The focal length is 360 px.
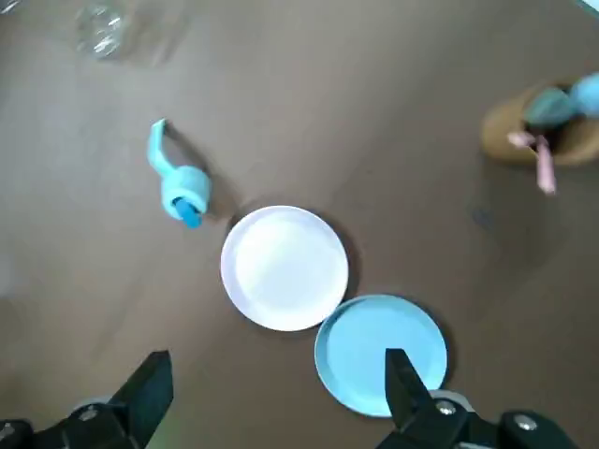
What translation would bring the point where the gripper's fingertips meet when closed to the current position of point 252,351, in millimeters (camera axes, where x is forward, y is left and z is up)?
(408, 67, -141)

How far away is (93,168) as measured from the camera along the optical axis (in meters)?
0.567

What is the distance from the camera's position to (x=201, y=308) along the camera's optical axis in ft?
1.866

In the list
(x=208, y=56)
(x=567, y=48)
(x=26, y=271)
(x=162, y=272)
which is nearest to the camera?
(x=567, y=48)

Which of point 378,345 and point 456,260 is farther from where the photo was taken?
point 378,345

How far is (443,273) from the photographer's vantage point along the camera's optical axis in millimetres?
495

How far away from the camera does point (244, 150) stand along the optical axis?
1.705 ft

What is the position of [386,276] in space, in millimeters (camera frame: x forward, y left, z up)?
(509, -120, -71)

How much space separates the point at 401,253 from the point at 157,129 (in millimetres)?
386

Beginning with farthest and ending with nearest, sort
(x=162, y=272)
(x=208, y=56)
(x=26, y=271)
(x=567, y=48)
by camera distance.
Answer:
(x=26, y=271) → (x=162, y=272) → (x=208, y=56) → (x=567, y=48)

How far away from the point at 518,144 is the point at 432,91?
15.9 centimetres

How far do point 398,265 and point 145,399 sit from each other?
16.94 inches

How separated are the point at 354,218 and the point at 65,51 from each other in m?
0.503

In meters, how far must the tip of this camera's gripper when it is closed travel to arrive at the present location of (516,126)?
0.334

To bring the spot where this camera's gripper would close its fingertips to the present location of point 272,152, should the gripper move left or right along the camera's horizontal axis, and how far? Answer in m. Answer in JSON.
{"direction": "left", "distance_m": 0.031}

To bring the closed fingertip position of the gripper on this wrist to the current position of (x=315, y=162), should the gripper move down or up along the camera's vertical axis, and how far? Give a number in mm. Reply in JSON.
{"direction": "up", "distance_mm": 143}

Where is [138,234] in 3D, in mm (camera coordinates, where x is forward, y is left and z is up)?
(570, 255, -13)

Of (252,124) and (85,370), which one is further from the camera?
(85,370)

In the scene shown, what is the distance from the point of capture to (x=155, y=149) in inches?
19.24

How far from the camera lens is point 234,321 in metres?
0.562

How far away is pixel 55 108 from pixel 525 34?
0.669 metres

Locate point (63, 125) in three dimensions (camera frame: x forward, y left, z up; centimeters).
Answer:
(56.5, 37.3, 15.8)

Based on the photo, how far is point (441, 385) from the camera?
519mm

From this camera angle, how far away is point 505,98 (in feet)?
1.471

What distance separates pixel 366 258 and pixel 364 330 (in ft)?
0.348

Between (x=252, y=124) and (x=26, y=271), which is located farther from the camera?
(x=26, y=271)

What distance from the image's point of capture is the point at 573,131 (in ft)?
1.227
